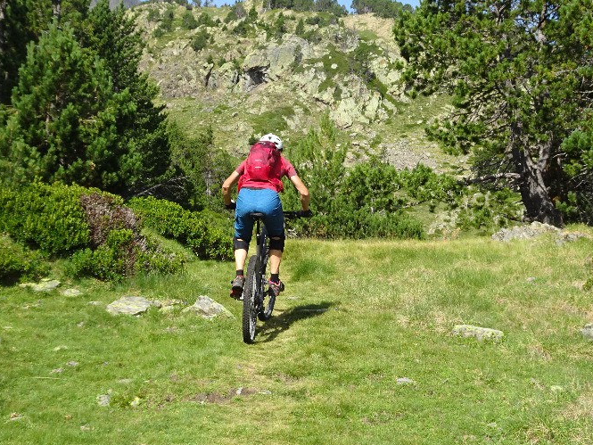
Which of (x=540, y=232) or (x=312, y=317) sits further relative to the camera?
(x=540, y=232)

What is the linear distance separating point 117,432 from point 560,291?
374 inches

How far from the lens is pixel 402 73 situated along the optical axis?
80.8 feet

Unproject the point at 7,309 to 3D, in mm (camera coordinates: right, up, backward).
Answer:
(-5278, -1577, -10226)

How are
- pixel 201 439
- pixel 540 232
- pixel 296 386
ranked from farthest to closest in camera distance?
1. pixel 540 232
2. pixel 296 386
3. pixel 201 439

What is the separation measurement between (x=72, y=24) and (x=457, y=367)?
2959 centimetres

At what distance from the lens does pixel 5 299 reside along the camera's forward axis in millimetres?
10766

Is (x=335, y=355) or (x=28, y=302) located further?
(x=28, y=302)

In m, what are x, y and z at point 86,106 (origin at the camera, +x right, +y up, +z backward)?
(-8.51, 4.72, -21.97)

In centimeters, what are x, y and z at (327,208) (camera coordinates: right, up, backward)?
(177, 84, -3053)

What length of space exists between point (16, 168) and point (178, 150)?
46.7 meters

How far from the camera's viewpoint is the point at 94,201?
47.2 ft

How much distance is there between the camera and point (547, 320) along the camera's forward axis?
10148mm

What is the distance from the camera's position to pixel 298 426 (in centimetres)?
632

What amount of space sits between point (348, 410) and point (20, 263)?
8.42 meters

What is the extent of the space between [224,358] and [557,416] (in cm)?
466

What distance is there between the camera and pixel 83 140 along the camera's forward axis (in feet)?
70.6

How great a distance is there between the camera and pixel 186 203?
36686 millimetres

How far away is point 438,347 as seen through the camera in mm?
8967

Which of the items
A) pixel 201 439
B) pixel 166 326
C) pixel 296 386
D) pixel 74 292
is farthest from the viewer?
pixel 74 292

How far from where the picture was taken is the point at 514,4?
2342 cm

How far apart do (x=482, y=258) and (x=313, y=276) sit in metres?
4.86
